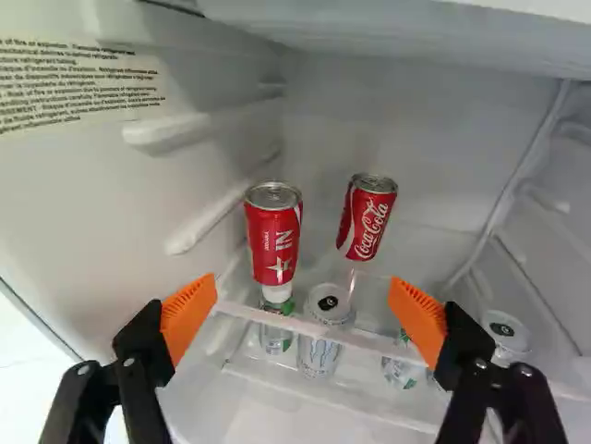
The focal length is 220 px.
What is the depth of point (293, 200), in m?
0.207
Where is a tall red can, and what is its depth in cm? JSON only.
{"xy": [370, 196], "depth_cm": 24.2}
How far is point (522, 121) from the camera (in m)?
0.293
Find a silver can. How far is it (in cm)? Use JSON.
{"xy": [327, 307], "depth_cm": 25.7}
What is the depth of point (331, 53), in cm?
30.1
